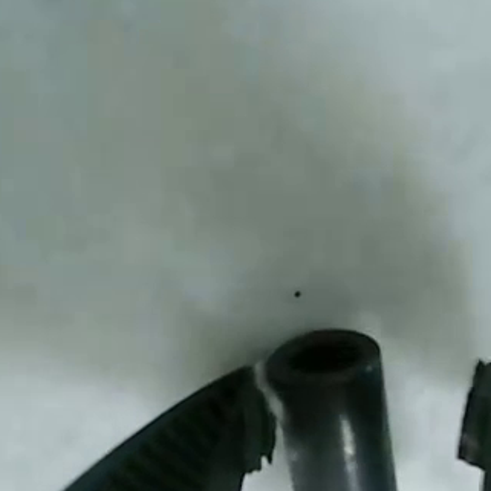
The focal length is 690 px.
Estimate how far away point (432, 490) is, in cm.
16.3
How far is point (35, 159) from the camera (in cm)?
11.6
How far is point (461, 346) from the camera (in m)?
0.15
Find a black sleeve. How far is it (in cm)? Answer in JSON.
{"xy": [335, 445], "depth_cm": 12.7}
